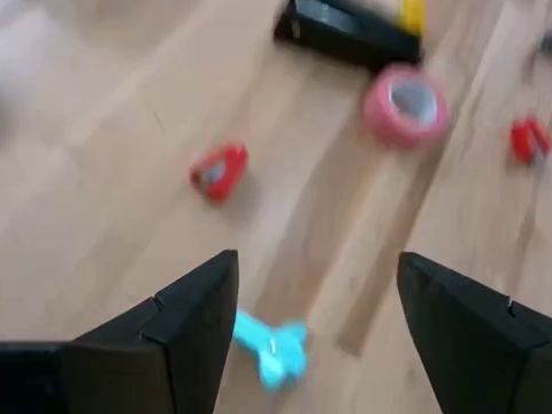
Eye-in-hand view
From where this photo was taken, how far away is the spot at pixel (261, 289) (centimeters)? Answer in JSON.
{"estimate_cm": 23.8}
From where this photo was taken, how far away is the spot at pixel (481, 269) (centimeters)? Answer in JSON.
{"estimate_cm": 28.8}
From where this photo was taken, how far away is the spot at pixel (148, 45) (centimeters)? Answer in JSON.
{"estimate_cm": 27.1}
From where this photo was taken, how far away is the spot at pixel (269, 152) (centimeters)? Answer in JSON.
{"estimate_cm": 27.0}
From where this photo was taken, how far away is the spot at pixel (236, 135) (centimeters)? Answer in JSON.
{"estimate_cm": 26.7}
From where this photo was taken, how far away is the spot at pixel (159, 202) (centimeters)? Answer in JSON.
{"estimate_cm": 23.8}
The spot at pixel (236, 135) is how far from the spot at pixel (481, 269) (centimeters)? Answer in JSON.
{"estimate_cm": 21.6}
Roughly how far is the spot at pixel (269, 152) from the spot at pixel (104, 146) in the actual scene (centimeters)? Answer in JSON.
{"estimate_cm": 10.9}
